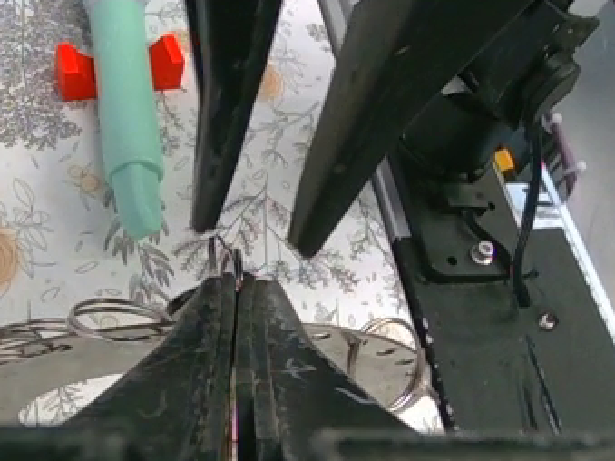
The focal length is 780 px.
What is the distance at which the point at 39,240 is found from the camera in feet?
1.335

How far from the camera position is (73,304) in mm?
393

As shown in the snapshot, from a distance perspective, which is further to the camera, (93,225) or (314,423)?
(93,225)

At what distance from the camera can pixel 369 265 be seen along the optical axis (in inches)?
18.09

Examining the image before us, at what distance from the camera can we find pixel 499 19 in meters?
0.126

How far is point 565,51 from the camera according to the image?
0.404m

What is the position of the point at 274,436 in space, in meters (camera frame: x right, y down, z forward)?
(-0.003, 0.019, 0.074)

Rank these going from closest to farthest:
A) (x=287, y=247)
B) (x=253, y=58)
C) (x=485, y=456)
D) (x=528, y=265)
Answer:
(x=485, y=456), (x=253, y=58), (x=287, y=247), (x=528, y=265)

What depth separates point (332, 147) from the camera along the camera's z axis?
0.150 metres

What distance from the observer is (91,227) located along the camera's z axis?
42.0 centimetres

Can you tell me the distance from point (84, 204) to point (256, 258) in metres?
0.101

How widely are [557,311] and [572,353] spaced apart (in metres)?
0.027

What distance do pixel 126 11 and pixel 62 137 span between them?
0.291 feet

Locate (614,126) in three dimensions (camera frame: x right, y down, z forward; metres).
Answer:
(0.229, -0.079, 0.596)

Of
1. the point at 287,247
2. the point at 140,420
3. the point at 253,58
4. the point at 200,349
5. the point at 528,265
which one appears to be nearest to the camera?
the point at 140,420

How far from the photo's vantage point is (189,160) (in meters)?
0.467

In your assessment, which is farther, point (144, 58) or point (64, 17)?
point (64, 17)

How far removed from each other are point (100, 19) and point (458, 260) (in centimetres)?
26.0

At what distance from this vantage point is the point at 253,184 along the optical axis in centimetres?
47.0

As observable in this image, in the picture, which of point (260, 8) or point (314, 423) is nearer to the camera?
point (314, 423)

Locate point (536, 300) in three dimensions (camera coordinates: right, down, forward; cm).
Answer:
(13.5, 4.1, 47.3)

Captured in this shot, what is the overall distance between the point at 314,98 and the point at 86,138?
157mm

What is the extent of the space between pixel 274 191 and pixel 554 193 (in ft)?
0.641
